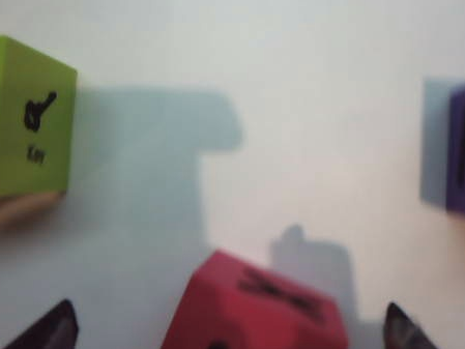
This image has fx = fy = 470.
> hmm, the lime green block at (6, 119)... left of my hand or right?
Confirmed: left.
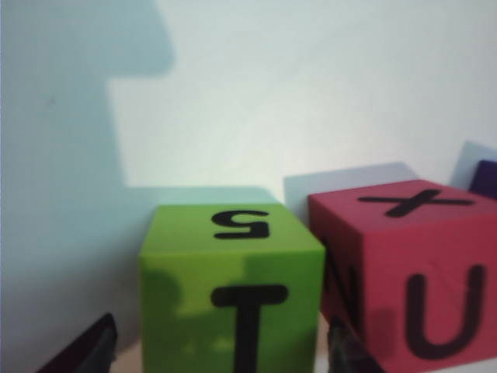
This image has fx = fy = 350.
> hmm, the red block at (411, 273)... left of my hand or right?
Confirmed: right.
